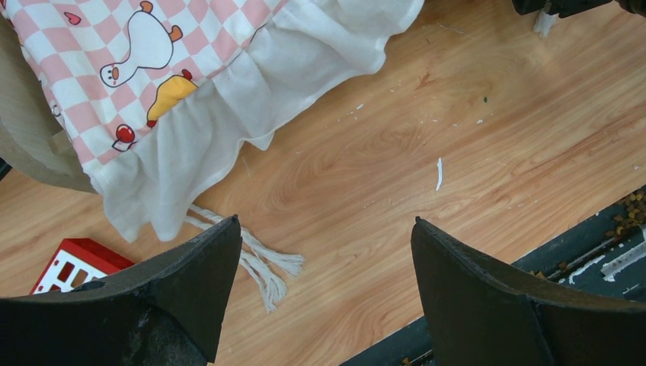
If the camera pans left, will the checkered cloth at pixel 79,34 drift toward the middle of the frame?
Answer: yes
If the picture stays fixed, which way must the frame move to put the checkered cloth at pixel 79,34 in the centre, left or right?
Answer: left
